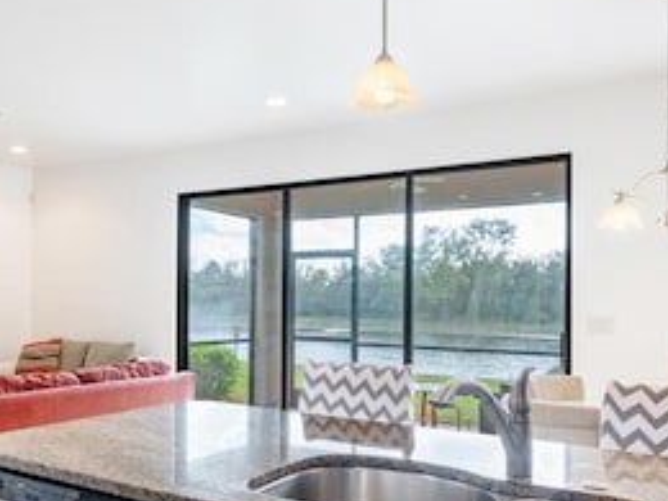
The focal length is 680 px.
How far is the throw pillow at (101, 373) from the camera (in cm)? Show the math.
Opposite edges: (72, 374), (138, 364)
True size ~ 44.0 cm
Size in pixels = sqrt((138 - 72)**2 + (374 - 364)**2) = 67 px
Depth = focal length * true size / size in pixels = 680 * 44.0 / 67 = 446.6 cm
